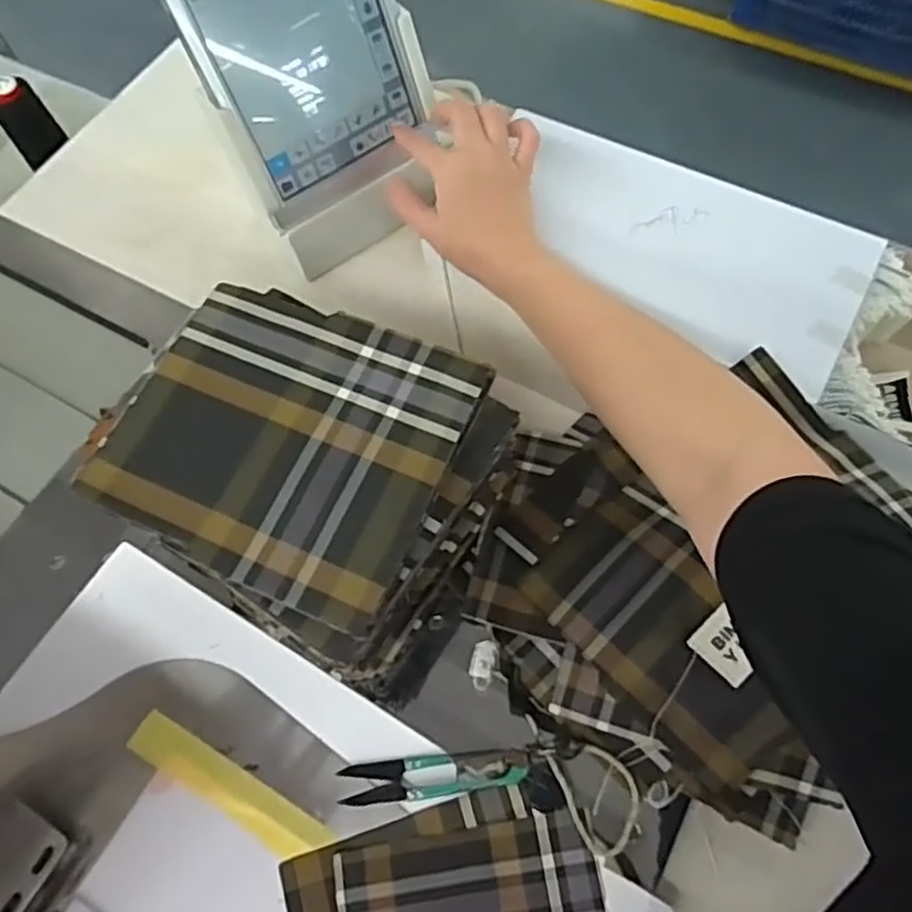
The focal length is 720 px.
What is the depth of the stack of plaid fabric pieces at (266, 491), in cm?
41.9
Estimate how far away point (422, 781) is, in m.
0.400
